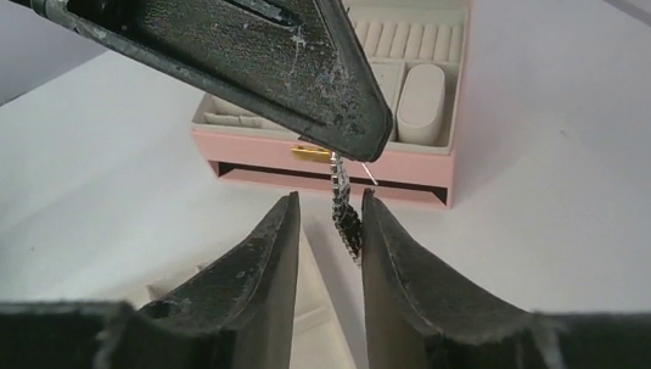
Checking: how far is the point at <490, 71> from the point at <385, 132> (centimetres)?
My estimate is 46.5cm.
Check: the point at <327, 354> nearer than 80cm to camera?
yes
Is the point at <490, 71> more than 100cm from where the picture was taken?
no
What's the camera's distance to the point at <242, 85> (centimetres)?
Depth: 12.7cm.
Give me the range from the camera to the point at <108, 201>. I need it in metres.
0.532m from the camera.
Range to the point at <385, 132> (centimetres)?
The point at <385, 132> sits about 12.4cm away.
